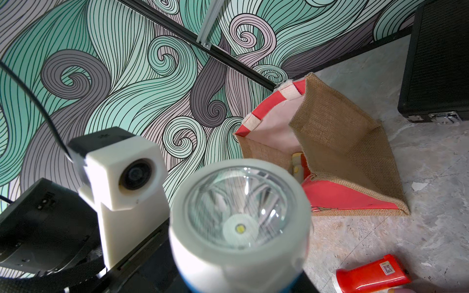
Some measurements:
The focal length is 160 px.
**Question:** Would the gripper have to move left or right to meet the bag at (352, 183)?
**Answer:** Going by the photo, right.

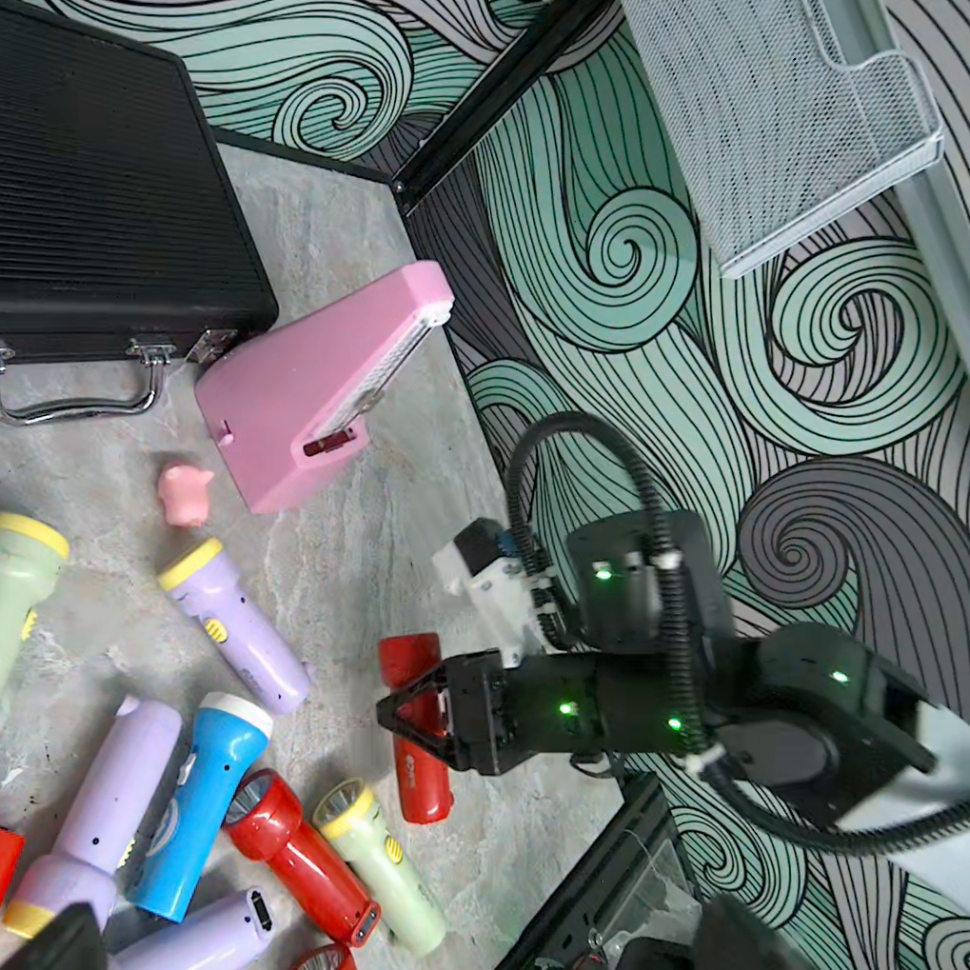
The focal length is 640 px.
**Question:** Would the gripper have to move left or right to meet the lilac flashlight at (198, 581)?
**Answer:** Going by the photo, left.

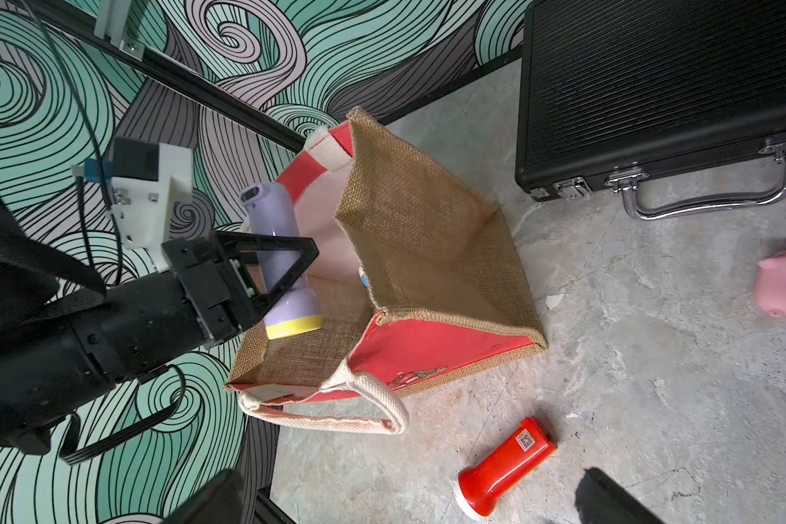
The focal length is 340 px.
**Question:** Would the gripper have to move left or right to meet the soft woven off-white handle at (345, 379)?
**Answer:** Going by the photo, left.

